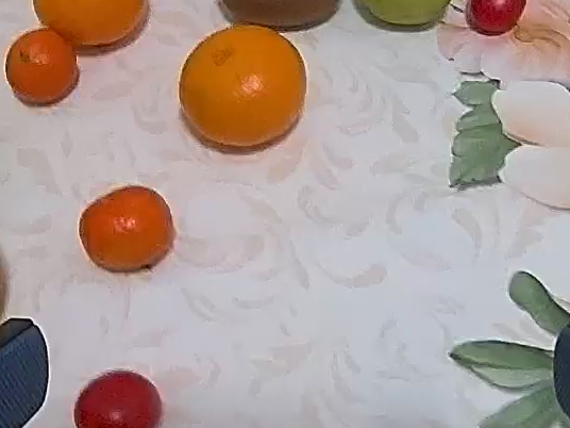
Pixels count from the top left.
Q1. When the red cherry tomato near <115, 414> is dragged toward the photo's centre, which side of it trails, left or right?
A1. left

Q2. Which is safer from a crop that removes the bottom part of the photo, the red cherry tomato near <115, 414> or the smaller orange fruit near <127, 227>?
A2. the smaller orange fruit

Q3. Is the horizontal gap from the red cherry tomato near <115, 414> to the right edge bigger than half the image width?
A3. yes

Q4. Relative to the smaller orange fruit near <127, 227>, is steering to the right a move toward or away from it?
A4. away from

